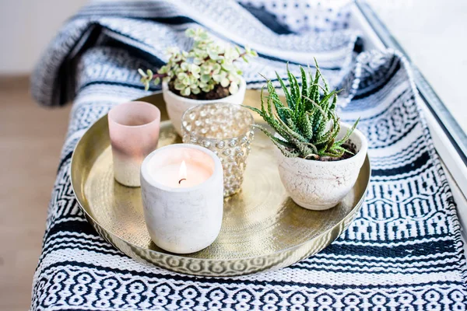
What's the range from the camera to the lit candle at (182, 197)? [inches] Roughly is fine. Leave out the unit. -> 26
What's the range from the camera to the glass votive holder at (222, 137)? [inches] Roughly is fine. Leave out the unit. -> 33
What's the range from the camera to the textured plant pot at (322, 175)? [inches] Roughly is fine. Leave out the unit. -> 29
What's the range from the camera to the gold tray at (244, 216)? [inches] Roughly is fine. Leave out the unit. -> 30
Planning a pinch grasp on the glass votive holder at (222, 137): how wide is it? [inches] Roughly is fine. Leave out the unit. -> 3
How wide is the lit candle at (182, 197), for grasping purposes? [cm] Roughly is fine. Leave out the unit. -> 8
